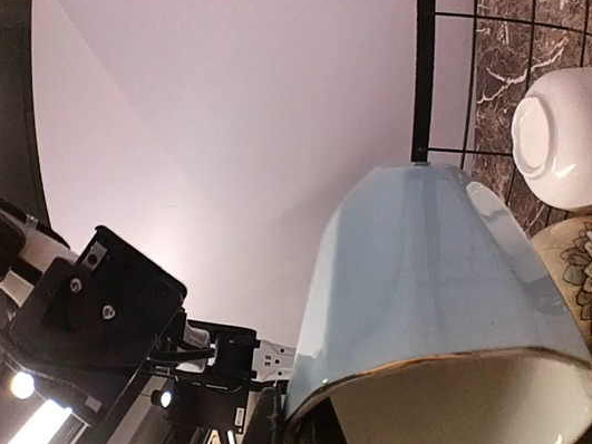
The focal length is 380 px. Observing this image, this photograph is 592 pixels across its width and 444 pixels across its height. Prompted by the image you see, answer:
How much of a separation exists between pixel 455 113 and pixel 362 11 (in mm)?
238

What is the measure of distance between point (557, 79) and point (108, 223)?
84.7 centimetres

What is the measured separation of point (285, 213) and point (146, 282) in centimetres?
54.1

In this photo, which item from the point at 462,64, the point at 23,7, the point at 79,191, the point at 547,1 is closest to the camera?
the point at 547,1

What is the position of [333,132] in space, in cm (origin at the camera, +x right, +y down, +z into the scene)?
(6.7, -15.8, 66.2)

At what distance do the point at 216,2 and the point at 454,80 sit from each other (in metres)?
0.447

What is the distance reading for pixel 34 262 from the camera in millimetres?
181

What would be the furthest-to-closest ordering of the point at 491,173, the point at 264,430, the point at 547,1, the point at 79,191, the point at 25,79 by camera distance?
the point at 25,79
the point at 79,191
the point at 491,173
the point at 547,1
the point at 264,430

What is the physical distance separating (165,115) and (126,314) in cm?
60.1

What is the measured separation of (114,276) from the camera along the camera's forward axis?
18.4 centimetres

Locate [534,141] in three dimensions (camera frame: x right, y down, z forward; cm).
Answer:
(16.7, -5.5, 22.8)

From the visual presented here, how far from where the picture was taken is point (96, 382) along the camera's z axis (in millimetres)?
147

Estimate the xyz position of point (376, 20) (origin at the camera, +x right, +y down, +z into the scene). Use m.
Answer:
(0.139, -0.345, 0.585)

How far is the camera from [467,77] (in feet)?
1.911

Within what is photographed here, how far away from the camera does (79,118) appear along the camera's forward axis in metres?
0.720

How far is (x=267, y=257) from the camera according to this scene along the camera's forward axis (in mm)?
763

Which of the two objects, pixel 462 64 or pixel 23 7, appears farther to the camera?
pixel 23 7

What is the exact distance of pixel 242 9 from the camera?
60.8cm

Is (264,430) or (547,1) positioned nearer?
(264,430)

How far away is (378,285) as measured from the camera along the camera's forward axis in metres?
0.081

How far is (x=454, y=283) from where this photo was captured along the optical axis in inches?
2.97

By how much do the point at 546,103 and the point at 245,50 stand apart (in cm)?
54.6

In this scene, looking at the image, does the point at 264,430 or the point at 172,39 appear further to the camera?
the point at 172,39
